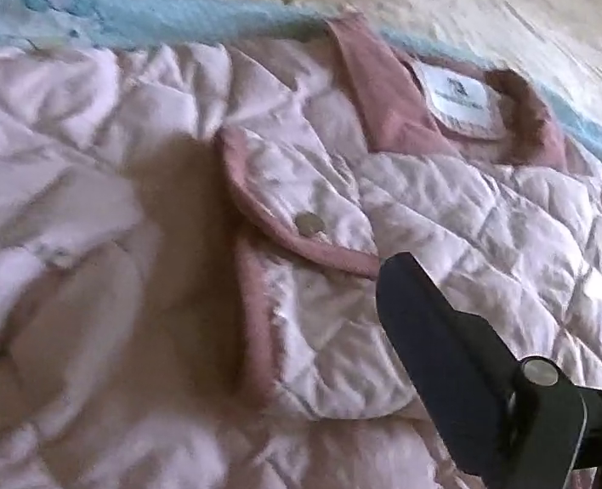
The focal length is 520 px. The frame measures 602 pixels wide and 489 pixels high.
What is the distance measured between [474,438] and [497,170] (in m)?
0.277

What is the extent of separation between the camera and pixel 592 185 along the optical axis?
37.0cm

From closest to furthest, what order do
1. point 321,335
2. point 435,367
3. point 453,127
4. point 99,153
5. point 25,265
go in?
point 435,367 → point 25,265 → point 321,335 → point 99,153 → point 453,127

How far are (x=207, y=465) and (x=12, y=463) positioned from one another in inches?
2.74

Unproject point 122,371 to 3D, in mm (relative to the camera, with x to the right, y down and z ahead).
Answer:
(-64, 50, 188)

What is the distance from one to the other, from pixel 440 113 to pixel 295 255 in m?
0.215

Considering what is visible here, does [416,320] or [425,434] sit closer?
[416,320]

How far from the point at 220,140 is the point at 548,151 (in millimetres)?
286

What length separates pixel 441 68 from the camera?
16.83 inches

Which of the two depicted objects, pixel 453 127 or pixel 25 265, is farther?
pixel 453 127

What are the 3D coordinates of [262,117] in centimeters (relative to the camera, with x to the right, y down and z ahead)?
(-2.2, -7.4, 30.1)

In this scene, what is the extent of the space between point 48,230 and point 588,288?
11.84 inches

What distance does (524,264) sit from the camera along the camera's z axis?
27.6cm

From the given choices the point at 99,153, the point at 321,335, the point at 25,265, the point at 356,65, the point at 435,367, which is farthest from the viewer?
the point at 356,65

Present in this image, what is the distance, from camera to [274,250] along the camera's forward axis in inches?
8.95

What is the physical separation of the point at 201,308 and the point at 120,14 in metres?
0.228

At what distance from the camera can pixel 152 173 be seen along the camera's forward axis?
24.6 cm

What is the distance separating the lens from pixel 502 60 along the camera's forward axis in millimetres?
566

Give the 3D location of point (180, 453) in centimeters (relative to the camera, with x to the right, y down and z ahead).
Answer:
(-3.9, 7.9, 18.1)

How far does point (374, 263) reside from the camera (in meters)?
0.244

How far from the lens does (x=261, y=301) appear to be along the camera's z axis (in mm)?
205

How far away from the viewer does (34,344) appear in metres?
0.182

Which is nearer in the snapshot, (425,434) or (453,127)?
(425,434)
